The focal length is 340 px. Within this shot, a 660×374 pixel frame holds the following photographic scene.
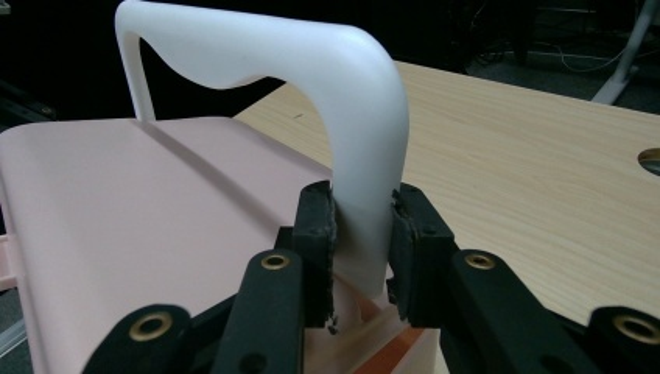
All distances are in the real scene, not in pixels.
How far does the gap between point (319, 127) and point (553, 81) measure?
1511 mm

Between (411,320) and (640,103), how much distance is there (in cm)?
177.2

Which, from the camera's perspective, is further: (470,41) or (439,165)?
(470,41)

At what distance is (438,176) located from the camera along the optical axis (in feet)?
1.308

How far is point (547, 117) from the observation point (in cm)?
43.6

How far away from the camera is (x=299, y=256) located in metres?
0.073

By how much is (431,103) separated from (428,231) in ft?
1.533

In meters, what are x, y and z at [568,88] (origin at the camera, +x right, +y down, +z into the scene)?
(1.062, -0.436, 1.488)

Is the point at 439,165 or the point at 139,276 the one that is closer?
the point at 139,276

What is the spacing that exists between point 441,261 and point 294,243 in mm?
33

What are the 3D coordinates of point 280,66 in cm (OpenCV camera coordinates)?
(-1.2, -3.1, 8.7)

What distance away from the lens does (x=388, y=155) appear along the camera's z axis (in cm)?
8.4

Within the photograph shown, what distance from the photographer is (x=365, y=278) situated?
10.8 centimetres

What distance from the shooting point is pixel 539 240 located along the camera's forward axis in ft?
1.037

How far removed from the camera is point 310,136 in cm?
50.4

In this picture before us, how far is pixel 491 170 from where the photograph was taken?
1.279 ft

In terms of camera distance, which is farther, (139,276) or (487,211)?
(487,211)
